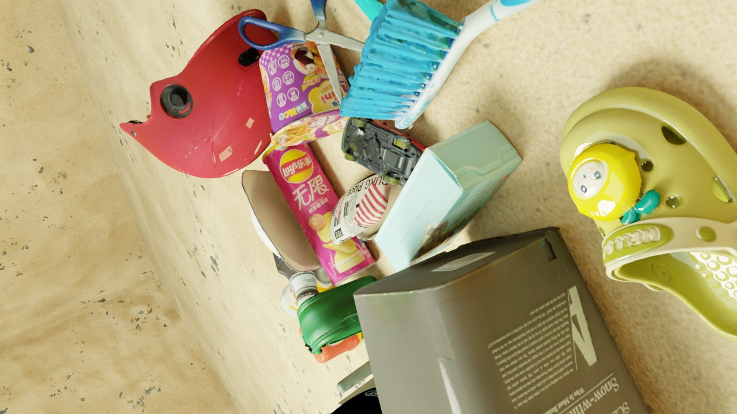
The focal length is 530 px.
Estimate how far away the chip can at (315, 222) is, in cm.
74.8
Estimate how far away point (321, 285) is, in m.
0.881
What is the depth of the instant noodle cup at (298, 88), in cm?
60.5
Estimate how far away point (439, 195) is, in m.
0.481
